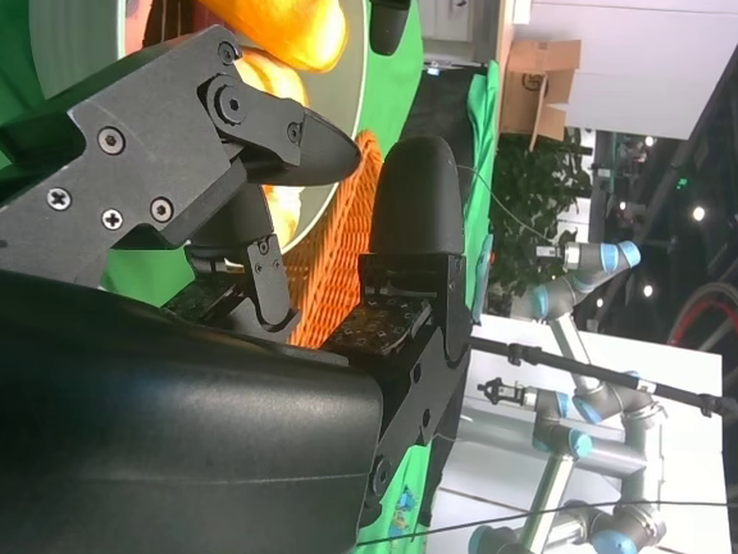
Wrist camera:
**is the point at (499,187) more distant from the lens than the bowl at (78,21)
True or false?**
True

